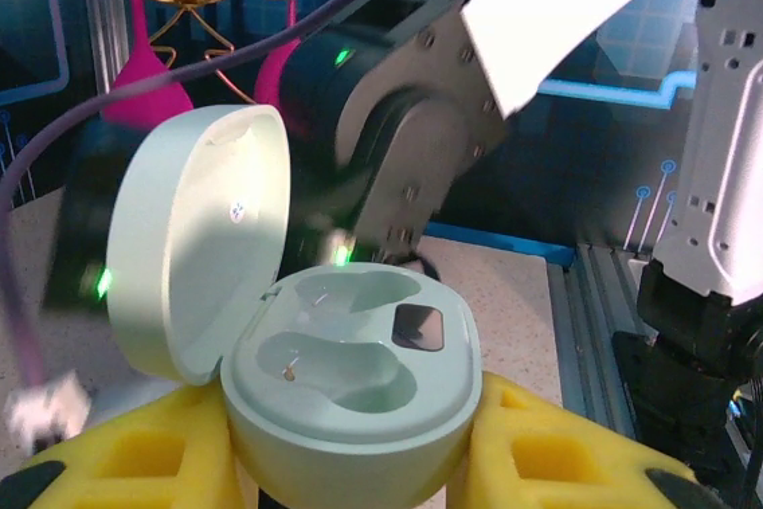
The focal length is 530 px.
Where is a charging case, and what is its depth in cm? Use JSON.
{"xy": [345, 365], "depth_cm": 7.9}
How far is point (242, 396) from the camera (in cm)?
7.1
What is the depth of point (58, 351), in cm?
46.4
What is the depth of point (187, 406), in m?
0.074
